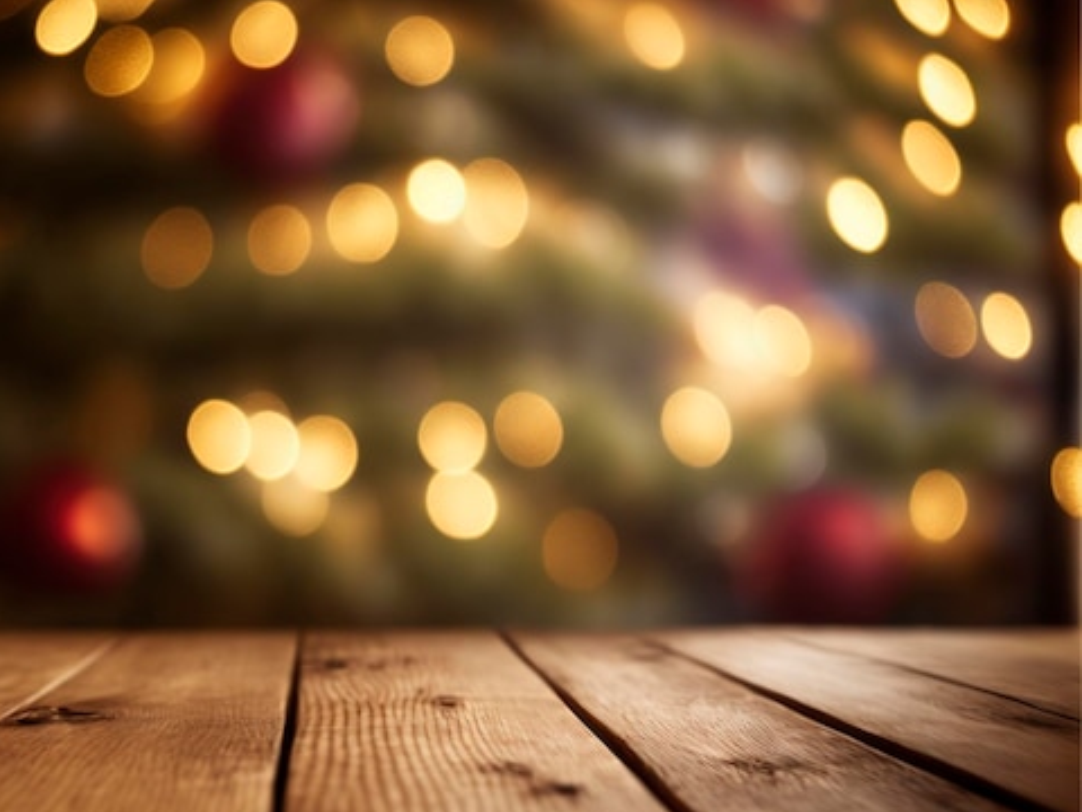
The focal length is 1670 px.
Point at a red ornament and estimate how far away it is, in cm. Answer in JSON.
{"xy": [823, 560], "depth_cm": 74.6}
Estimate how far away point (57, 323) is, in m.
0.74
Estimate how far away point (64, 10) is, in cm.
75.0
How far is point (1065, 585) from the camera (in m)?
0.76
